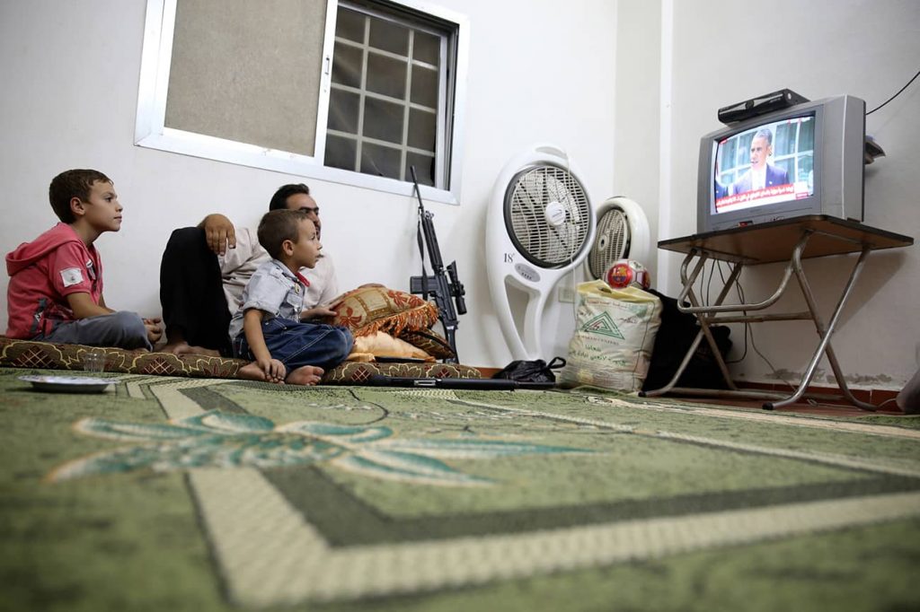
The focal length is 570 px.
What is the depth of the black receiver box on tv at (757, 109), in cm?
209.6
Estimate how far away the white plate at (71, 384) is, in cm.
87.5
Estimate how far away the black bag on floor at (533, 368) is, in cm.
244.5
